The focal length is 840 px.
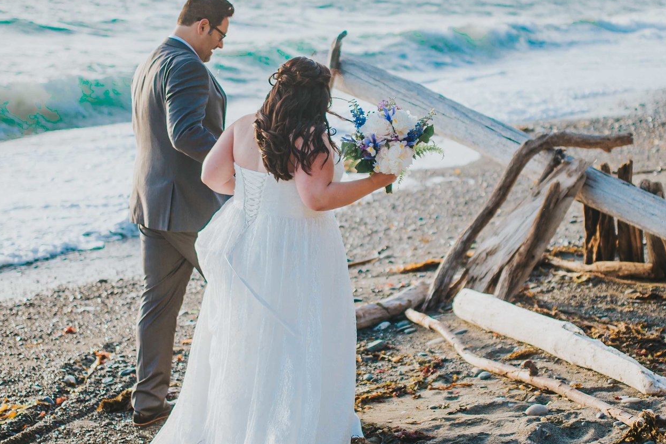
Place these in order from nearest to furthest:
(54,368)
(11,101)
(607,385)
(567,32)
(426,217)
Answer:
(607,385) → (54,368) → (426,217) → (11,101) → (567,32)

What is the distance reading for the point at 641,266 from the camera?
6499 mm

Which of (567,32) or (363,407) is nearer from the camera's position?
(363,407)

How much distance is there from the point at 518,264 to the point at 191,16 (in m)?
2.94

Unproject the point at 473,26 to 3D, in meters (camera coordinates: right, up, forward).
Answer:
(5.59, 7.75, 32.71)

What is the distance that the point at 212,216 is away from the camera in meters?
4.90

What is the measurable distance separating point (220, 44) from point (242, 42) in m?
23.7

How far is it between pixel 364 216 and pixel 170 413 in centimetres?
542

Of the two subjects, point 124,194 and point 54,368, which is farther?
point 124,194

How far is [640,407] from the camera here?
448 centimetres

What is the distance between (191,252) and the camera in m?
5.01

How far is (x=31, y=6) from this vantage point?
43.0 m

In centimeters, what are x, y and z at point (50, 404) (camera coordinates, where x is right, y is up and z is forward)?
(-179, -116, 555)

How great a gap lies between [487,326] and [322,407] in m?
2.12

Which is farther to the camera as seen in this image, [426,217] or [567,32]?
[567,32]

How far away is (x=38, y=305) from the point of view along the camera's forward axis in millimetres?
7528

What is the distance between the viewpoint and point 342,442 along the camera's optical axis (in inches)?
165

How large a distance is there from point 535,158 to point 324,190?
10.1ft

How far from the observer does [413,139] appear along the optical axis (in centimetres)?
409

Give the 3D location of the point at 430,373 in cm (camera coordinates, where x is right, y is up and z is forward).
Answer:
(64, -98, 549)

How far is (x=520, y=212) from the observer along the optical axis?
620 cm

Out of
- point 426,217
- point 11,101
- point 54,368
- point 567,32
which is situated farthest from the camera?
point 567,32

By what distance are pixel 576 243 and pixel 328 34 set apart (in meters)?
25.5
